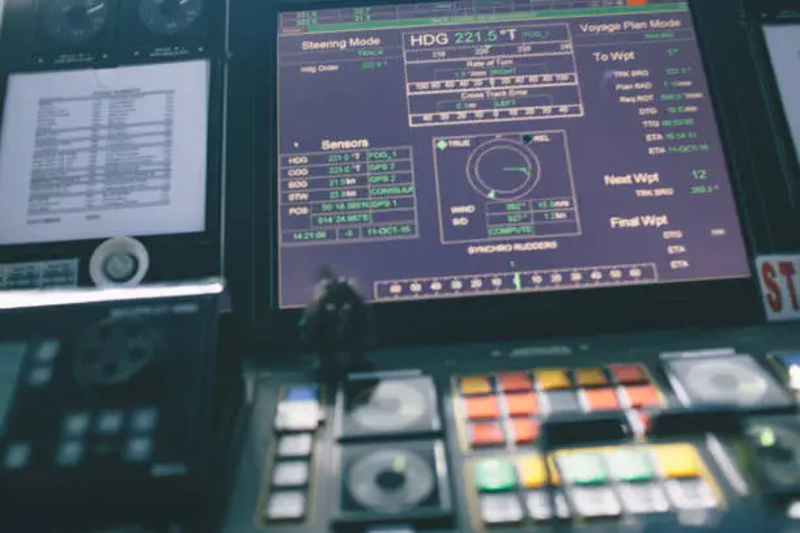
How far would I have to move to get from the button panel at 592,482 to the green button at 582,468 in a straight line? 0.012 metres
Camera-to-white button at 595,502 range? 0.595 metres
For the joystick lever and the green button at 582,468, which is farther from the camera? the joystick lever
